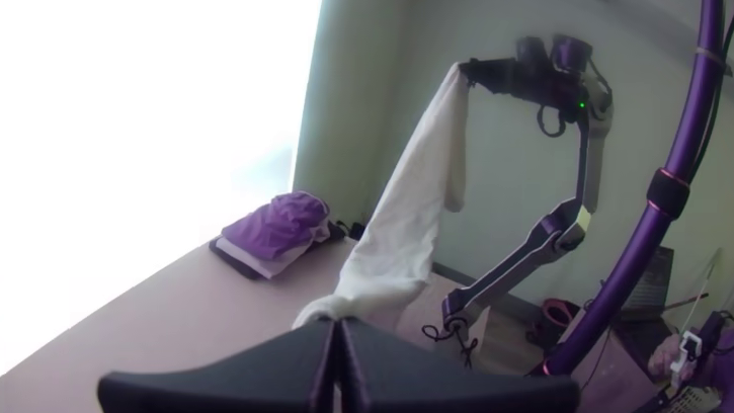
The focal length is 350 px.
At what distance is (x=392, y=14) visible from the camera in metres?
1.713

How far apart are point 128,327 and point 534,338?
2.137 metres

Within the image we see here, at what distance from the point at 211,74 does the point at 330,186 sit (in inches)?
39.73

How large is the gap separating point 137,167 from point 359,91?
1.215 metres

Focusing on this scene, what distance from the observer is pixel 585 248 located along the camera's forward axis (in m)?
1.811

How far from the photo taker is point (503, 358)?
176.0 cm

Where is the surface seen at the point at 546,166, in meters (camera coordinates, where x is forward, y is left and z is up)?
(1.740, -0.988, 0.233)

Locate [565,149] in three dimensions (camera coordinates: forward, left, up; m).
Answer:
(1.664, -1.080, 0.325)

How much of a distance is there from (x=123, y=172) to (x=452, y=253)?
73.68 inches

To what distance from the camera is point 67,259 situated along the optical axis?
576mm

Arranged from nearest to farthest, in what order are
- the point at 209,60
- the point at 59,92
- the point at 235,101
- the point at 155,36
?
1. the point at 59,92
2. the point at 155,36
3. the point at 209,60
4. the point at 235,101

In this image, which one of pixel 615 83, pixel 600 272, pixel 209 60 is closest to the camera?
pixel 209 60

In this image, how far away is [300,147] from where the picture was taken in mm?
1399

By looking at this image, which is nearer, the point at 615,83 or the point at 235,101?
the point at 235,101

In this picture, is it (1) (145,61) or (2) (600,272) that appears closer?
(1) (145,61)

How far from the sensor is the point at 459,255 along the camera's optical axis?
2.125 m

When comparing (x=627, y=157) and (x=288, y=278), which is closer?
(x=288, y=278)

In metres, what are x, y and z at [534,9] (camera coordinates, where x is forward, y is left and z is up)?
(1.522, -0.922, 1.076)

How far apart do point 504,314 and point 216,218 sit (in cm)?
188.8

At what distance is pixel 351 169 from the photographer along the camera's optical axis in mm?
1954

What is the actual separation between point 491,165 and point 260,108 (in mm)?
1321

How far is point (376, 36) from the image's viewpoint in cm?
164.5

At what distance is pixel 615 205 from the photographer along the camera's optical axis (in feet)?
5.439
